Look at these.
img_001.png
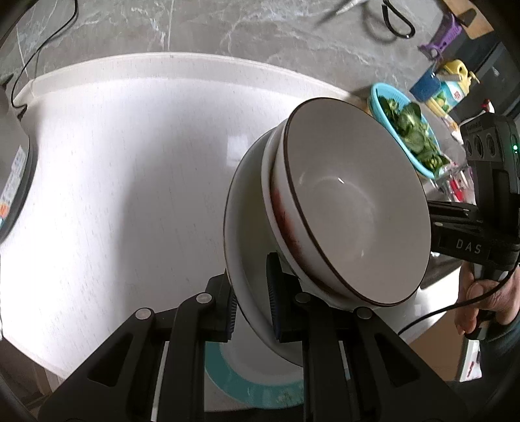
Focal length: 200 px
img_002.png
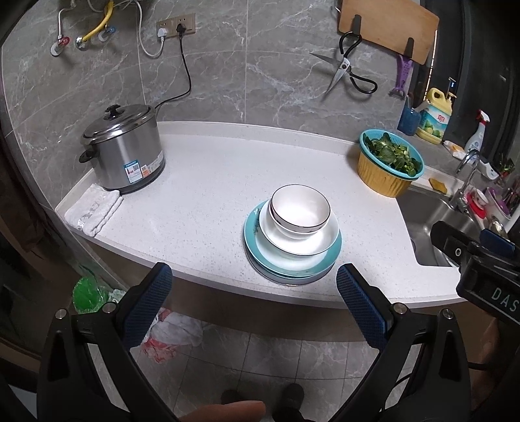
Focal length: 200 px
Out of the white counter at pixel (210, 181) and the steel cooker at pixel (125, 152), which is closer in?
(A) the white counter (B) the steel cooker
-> (B)
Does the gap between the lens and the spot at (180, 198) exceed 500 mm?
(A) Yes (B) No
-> (A)
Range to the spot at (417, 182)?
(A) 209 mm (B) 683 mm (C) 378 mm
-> (B)
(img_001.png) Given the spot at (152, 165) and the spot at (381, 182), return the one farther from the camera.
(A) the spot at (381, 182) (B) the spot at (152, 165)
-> (B)
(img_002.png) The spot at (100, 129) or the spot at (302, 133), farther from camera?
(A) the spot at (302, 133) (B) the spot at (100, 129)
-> (A)
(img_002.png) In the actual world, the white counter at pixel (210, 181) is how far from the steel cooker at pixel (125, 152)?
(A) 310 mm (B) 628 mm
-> (A)
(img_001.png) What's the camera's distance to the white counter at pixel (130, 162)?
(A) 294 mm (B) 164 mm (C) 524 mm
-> (A)
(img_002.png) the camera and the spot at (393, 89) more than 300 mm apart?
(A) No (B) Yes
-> (B)
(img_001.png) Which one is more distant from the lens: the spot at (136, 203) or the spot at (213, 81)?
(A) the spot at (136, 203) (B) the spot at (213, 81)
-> (B)
